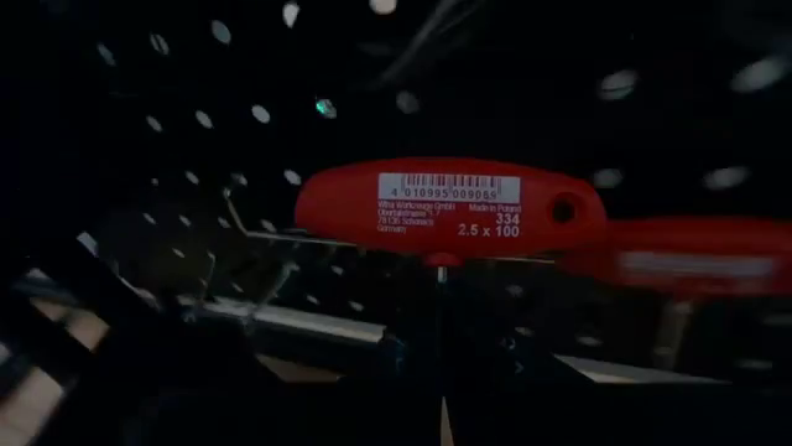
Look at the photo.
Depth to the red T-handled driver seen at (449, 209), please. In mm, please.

I'd estimate 96 millimetres.

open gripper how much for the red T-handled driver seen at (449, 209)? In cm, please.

Probably around 2.6 centimetres.

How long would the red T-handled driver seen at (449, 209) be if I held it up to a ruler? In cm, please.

About 7.8 centimetres, I think.

